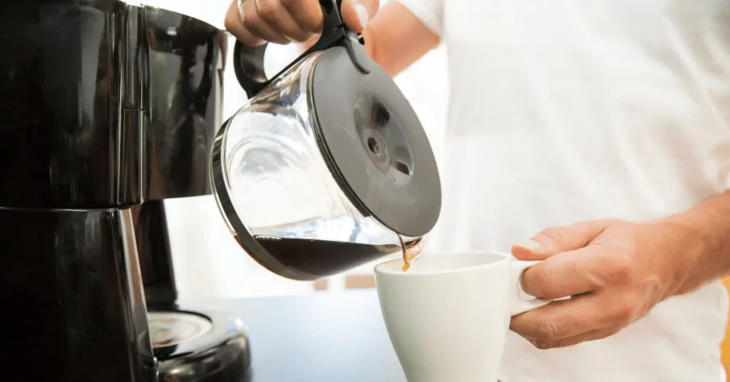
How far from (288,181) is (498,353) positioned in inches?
6.8

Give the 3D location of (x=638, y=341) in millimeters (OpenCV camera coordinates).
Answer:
(281, 155, 587)

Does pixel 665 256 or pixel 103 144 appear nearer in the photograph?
pixel 103 144

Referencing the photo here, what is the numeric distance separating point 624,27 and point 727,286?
1.97 ft

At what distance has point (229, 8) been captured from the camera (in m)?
0.52

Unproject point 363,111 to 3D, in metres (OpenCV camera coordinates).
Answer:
(0.00, -0.05, 0.38)

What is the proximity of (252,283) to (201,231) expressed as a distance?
0.21 metres

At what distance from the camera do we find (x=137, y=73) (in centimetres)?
35

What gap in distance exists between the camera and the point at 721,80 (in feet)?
1.86

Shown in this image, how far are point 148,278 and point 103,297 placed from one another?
0.87ft

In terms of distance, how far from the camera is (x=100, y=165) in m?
0.32

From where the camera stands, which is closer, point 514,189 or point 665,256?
point 665,256

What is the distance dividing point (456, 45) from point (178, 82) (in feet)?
1.15

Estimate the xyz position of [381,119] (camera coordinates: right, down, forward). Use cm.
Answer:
(1, -5, 40)

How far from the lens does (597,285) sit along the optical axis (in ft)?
1.30

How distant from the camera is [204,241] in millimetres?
1286

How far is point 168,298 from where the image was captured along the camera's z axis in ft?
1.98

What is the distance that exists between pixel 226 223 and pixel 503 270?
188 millimetres

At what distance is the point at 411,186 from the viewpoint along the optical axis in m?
0.37

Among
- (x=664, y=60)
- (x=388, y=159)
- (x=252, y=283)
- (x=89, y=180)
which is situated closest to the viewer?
(x=89, y=180)

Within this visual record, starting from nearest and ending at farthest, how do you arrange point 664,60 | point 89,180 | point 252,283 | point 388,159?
point 89,180 < point 388,159 < point 664,60 < point 252,283

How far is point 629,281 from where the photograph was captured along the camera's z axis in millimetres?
415
